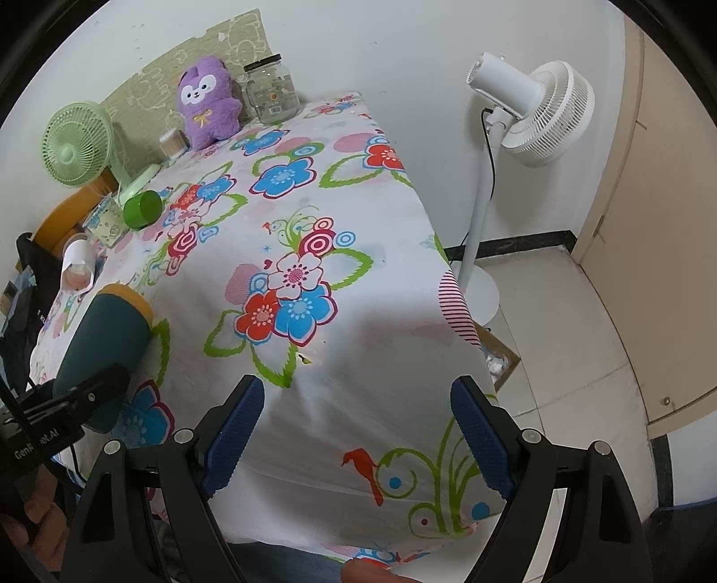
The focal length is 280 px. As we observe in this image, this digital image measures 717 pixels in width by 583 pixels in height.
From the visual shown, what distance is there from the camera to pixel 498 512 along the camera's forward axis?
0.292 feet

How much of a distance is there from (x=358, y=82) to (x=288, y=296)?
60.5 centimetres

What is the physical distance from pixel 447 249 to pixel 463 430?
38.06 inches

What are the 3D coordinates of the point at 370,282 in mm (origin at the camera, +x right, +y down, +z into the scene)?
(9, -15, 175)

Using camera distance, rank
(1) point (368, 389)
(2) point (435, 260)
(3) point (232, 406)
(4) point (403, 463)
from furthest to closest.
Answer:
(2) point (435, 260), (1) point (368, 389), (4) point (403, 463), (3) point (232, 406)

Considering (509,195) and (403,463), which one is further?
(509,195)

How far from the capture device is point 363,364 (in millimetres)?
145

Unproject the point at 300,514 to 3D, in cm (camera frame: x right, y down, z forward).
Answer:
(-2.8, 10.3, 10.6)

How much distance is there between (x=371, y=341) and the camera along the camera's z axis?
0.152 m

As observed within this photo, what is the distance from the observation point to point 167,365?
0.169 metres

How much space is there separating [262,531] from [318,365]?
101 mm

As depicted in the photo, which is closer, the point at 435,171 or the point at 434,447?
the point at 434,447

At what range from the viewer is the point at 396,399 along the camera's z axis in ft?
0.433

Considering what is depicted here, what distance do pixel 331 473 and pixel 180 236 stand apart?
291mm

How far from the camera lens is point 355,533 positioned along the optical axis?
97 millimetres

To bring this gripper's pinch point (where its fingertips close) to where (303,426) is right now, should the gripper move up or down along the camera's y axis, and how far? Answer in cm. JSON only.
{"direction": "down", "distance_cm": 2.6}

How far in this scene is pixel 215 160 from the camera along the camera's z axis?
39.2 cm

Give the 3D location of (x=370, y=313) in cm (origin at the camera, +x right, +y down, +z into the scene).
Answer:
(0.8, 0.5, 16.2)

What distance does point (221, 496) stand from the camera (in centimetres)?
11.3

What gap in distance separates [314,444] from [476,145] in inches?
32.52

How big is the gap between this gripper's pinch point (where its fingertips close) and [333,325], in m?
0.044

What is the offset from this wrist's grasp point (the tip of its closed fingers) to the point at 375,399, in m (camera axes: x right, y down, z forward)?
(0.008, 0.011, 0.005)

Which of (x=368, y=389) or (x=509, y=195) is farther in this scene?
(x=509, y=195)

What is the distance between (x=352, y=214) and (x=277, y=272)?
0.077 m

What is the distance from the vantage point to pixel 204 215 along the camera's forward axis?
0.276m

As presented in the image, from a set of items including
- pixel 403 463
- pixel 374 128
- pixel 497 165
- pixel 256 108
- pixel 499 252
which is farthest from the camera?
pixel 499 252

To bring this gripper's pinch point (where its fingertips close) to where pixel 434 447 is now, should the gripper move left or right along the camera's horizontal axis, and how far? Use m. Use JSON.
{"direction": "right", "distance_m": 0.036}
